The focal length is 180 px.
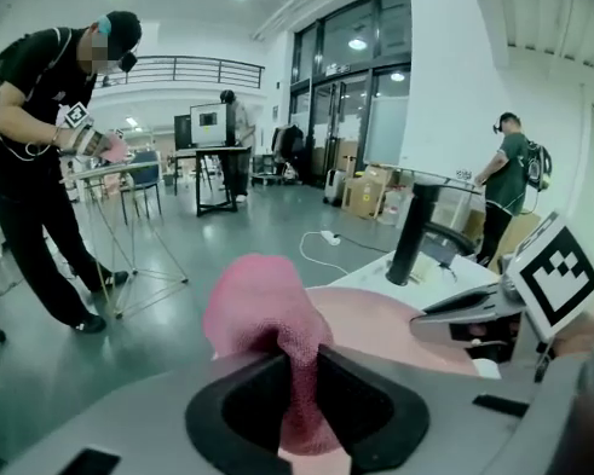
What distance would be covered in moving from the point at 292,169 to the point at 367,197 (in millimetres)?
2493

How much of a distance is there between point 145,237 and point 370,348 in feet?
6.42

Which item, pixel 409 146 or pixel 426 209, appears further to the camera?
pixel 409 146

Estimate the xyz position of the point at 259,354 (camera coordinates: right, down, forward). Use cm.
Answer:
(-2.0, 6.2, 8.4)

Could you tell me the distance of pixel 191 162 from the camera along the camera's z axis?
3.61m

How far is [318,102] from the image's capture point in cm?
381.0

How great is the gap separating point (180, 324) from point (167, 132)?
4.85 metres

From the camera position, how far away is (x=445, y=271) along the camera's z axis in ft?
1.19

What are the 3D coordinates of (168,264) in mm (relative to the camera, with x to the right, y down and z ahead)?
(-891, 168, 1117)

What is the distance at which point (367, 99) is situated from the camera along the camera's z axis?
2.89 meters

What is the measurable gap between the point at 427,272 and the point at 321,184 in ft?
13.33

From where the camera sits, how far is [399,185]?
8.028ft

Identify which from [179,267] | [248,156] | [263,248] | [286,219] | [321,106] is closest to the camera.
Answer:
[179,267]

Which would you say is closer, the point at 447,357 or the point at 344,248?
the point at 447,357

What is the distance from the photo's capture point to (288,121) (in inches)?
183.02

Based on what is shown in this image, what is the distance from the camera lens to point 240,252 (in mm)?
1359

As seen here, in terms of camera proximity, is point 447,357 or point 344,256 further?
point 344,256

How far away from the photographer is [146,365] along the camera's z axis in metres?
0.49

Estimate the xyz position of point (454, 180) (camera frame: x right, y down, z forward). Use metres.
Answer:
(1.798, -0.700, 1.710)

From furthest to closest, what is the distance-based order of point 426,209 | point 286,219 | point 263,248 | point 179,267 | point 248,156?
point 248,156, point 286,219, point 263,248, point 179,267, point 426,209

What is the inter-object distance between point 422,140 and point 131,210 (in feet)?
13.30

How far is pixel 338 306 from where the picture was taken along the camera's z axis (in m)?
0.22

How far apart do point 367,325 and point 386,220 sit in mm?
2483
